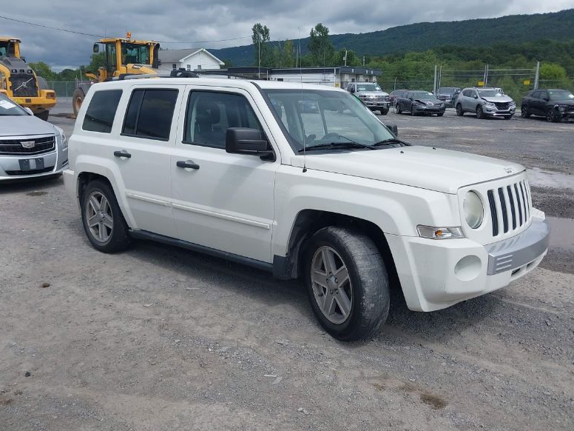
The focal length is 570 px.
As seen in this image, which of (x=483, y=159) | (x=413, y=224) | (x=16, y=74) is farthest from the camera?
(x=16, y=74)

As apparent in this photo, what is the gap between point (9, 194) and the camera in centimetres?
966

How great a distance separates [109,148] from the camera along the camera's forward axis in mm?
5922

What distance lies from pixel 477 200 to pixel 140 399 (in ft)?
8.36

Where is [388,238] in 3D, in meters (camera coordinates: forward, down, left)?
(3.87, 0.16, -0.68)

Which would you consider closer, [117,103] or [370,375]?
[370,375]

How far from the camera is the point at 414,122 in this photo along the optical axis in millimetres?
27762

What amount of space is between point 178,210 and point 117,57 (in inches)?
695

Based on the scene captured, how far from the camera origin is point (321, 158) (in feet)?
14.3

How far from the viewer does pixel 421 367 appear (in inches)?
154

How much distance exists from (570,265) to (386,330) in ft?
8.97

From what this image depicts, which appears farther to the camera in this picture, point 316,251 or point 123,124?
point 123,124

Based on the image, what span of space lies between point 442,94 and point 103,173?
40135 mm

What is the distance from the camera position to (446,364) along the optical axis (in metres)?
3.96

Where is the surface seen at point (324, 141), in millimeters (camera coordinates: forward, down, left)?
(4735, -612, -308)

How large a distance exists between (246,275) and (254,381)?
2.02 metres

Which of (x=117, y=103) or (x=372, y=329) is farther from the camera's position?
(x=117, y=103)

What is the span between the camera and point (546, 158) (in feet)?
46.5

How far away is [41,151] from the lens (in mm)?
9841

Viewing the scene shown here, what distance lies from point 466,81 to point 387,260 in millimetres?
45244

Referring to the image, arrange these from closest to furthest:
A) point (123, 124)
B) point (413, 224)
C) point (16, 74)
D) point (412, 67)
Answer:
point (413, 224) < point (123, 124) < point (16, 74) < point (412, 67)

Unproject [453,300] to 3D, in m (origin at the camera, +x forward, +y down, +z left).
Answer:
(3.86, 0.57, -1.12)

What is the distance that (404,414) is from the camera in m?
3.37
